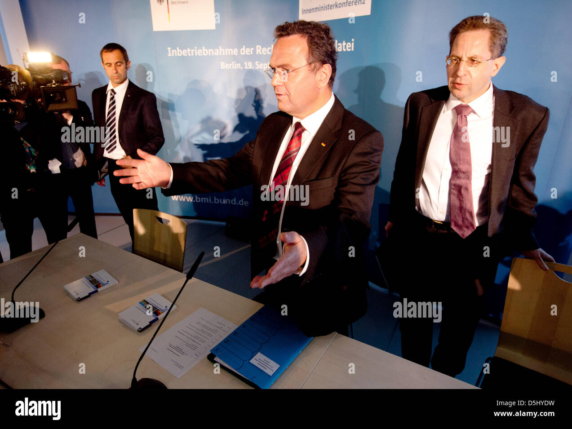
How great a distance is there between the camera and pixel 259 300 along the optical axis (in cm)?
173

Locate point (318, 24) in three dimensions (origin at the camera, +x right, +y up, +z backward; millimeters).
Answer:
(155, 909, -1507)

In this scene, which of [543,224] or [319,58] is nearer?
[319,58]

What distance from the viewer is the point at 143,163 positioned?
1548mm

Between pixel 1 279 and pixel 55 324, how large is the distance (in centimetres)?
61

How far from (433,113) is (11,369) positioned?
2.30 metres

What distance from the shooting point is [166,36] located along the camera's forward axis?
3846 mm

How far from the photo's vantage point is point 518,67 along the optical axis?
7.20ft

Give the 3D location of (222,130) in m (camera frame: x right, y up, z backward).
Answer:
(-0.82, 1.09, -4.08)

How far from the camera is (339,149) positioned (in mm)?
1499

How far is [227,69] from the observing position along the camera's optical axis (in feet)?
12.5

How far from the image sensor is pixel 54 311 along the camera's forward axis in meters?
1.48

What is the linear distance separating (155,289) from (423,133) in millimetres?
1712

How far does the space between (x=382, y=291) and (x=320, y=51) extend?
241 cm

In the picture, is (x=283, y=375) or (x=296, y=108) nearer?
(x=283, y=375)

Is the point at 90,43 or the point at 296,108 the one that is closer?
the point at 296,108

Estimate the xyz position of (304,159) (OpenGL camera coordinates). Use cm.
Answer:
(9, 27, -152)

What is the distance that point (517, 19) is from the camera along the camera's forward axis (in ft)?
7.00

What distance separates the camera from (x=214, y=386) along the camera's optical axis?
111 centimetres

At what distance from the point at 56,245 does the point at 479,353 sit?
10.3 feet

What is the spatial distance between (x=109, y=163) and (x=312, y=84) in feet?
8.80

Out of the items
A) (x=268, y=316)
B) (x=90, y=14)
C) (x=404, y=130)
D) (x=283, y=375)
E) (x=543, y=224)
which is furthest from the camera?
(x=90, y=14)

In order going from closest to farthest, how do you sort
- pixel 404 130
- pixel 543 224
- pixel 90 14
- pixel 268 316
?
pixel 268 316 < pixel 404 130 < pixel 543 224 < pixel 90 14
